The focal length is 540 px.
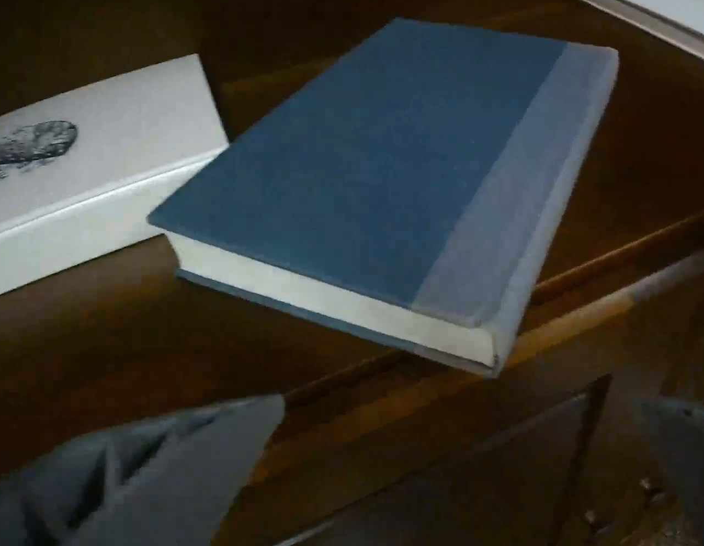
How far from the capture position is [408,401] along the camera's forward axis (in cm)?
21.0

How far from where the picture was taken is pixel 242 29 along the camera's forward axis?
387mm

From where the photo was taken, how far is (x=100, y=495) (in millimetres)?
81

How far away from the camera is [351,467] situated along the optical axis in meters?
0.22

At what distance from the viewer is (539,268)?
0.684ft

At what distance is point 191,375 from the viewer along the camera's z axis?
223 mm

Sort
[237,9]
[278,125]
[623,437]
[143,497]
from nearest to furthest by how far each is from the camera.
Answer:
[143,497] → [278,125] → [623,437] → [237,9]

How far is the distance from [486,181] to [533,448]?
0.16 meters

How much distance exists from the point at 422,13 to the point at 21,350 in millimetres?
364

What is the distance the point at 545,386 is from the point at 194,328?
6.36 inches

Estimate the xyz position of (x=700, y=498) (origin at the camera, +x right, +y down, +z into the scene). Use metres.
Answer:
(0.058, 0.039, 0.078)

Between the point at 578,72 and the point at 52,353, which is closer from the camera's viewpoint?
the point at 52,353

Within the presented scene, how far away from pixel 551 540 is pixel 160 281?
0.41 meters

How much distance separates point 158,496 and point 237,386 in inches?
5.42

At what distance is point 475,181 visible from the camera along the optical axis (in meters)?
0.23

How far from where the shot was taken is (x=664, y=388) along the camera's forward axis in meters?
0.31

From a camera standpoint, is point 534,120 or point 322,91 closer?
point 534,120

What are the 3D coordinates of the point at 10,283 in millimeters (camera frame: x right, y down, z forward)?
(-174, 6, 275)

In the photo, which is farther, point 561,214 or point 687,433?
point 561,214

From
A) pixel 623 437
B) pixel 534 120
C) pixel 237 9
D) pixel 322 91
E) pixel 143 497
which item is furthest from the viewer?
pixel 237 9

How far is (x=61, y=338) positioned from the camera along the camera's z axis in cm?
24.9

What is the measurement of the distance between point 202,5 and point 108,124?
4.47 inches

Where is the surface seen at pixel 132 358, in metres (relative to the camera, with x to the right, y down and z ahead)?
(-0.094, 0.036, 0.234)
